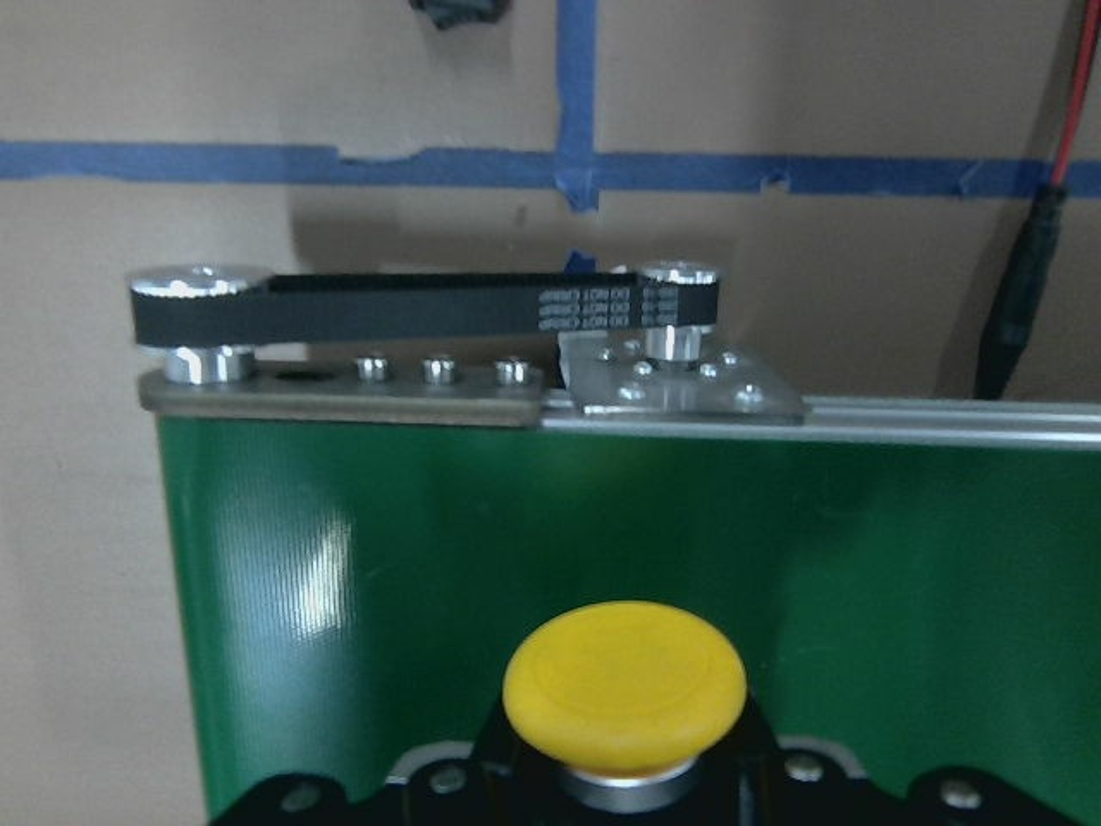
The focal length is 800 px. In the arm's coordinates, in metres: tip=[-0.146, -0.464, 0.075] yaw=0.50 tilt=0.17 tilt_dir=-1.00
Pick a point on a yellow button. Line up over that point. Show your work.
Yellow button: at (621, 680)
Going straight down, the gripper lands at: (593, 523)
Offset right in the image ≈ -0.002 m
Offset up in the image ≈ 0.026 m, ignoring height (the point only appears below the landing spot because of the viewpoint)
Image right, in the arm's axes = (cos(yaw), sin(yaw)) = (cos(0.50), sin(0.50)) = (0.878, 0.479)
Image up, in the arm's axes = (-sin(yaw), cos(yaw)) = (-0.479, 0.878)
Move = offset right * image right + offset up * image up = -0.002 * (0.878, 0.479) + 0.026 * (-0.479, 0.878) = (-0.014, 0.022) m
New position = tip + move = (-0.146, -0.464) + (-0.014, 0.022) = (-0.160, -0.442) m
Length of the move = sqrt((-0.014)^2 + 0.022^2) = 0.026 m
Lined up before the move (within 0.02 m)? 0.026 >= 0.02, so no
